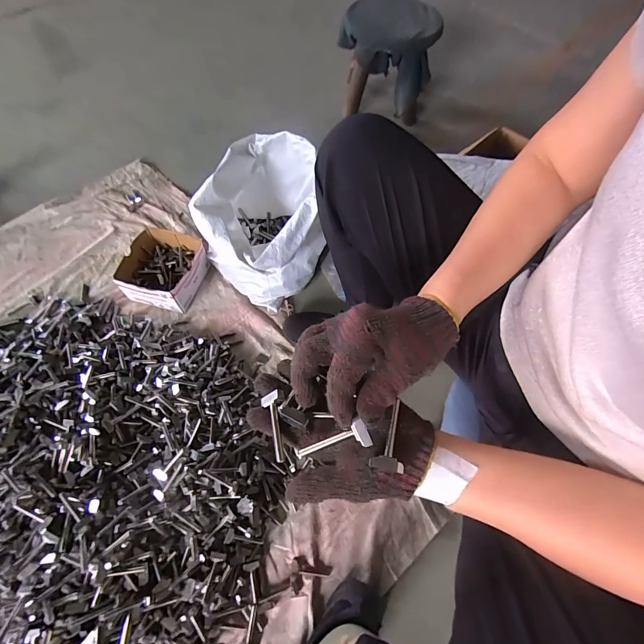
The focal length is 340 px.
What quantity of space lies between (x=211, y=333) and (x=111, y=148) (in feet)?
2.58

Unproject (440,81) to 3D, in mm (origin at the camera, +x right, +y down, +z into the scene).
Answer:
(413, -839, 1216)

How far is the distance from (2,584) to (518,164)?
0.81 metres

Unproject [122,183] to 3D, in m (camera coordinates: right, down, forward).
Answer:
(-0.522, -0.361, 0.919)

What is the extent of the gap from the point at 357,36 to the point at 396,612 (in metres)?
1.26

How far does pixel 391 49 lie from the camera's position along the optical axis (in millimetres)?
981

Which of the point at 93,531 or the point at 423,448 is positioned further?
the point at 93,531

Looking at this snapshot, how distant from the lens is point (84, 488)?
53.7 centimetres

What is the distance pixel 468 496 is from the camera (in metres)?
0.27

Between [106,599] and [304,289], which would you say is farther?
[304,289]

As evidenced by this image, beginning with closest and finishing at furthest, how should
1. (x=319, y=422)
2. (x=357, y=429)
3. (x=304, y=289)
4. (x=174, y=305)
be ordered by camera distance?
(x=357, y=429) < (x=319, y=422) < (x=174, y=305) < (x=304, y=289)

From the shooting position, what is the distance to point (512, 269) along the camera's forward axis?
1.055ft

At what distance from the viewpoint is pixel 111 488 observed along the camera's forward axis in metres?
0.55

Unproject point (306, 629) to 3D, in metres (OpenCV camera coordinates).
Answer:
(-0.023, 0.451, 0.495)

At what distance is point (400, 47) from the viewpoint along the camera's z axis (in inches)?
38.56

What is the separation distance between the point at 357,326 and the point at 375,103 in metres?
1.22

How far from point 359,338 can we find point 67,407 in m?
0.59

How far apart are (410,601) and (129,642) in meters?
0.39

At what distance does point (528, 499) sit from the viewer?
25.5 cm

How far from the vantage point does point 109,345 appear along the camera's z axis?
2.203ft

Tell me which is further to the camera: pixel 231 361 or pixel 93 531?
pixel 231 361

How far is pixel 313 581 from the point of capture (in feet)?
1.72

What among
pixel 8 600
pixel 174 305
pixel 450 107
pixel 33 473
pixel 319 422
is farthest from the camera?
pixel 450 107
